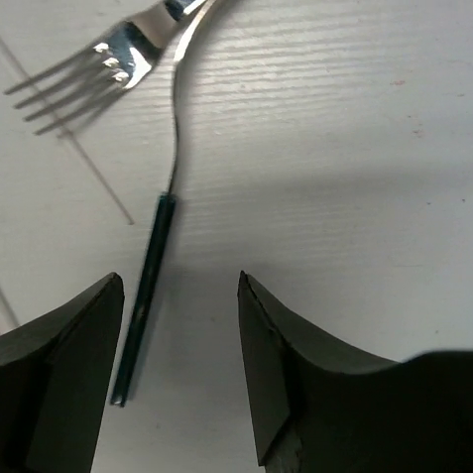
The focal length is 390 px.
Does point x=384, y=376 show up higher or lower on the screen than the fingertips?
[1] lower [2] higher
1
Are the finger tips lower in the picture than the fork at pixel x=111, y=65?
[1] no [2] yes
2
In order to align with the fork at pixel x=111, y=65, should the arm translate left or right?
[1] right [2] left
2
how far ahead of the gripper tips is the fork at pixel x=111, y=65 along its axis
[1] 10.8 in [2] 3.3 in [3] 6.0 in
2
